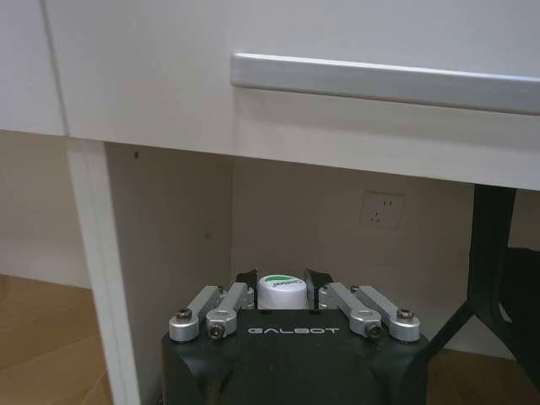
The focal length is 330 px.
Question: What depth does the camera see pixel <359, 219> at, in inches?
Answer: approximately 29.8 inches

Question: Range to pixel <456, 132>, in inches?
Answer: approximately 8.7 inches

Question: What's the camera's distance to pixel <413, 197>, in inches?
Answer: approximately 28.6 inches

